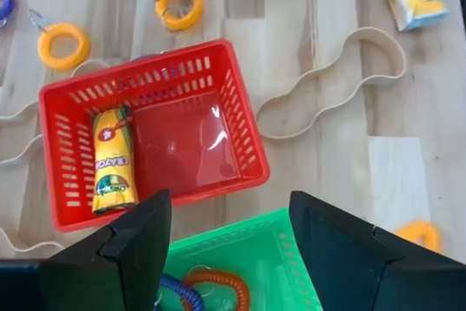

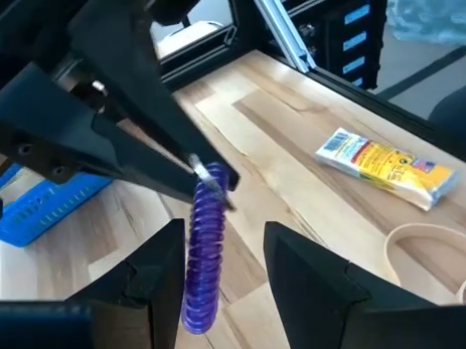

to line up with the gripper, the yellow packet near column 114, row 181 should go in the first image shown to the right.
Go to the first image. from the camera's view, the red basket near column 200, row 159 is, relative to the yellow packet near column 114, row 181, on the right.
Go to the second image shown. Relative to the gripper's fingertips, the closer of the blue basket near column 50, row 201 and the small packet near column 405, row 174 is the small packet.
